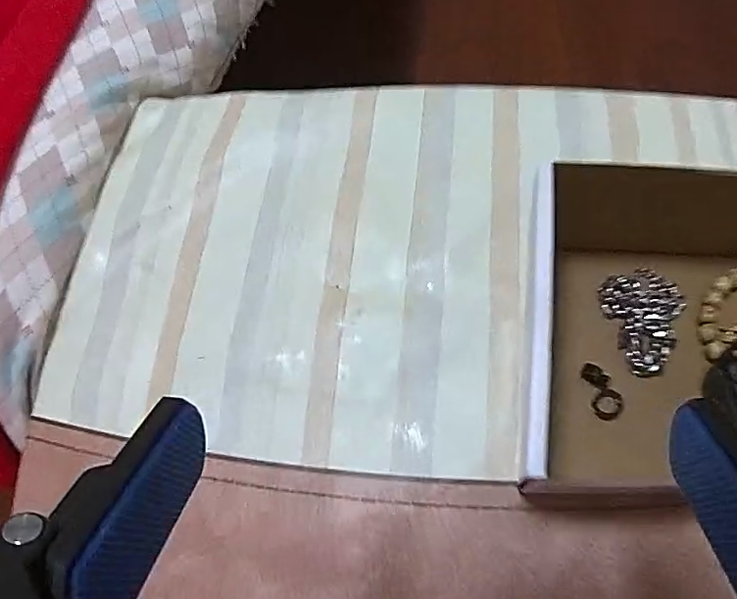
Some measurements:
Guess how far pixel (244, 290) is from the lens. -> 29.7 centimetres
Depth reading at pixel (121, 137)? -> 35.2 centimetres
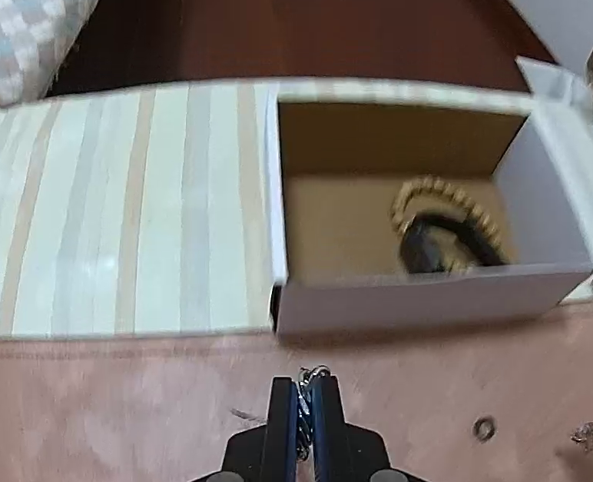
Guess how far pixel (247, 218) is from the lens. -> 30.5 centimetres
Depth reading at pixel (68, 307)? -> 26.2 centimetres
